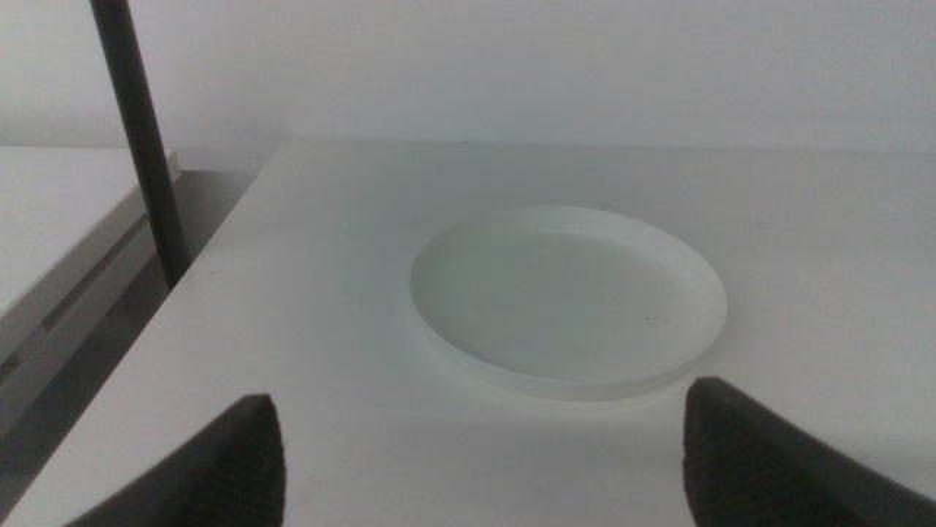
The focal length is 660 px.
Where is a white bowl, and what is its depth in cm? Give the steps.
Location: (569, 297)
Opposite edges: (413, 303), (727, 303)
Size in pixels = 727 − 413 = 314 px
Real size ≈ 18.0 cm
Distance = focal length × real size / size in pixels = 660 × 18.0 / 314 = 37.8 cm
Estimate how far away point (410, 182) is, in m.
0.56
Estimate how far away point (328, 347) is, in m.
0.37
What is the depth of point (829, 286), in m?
0.42
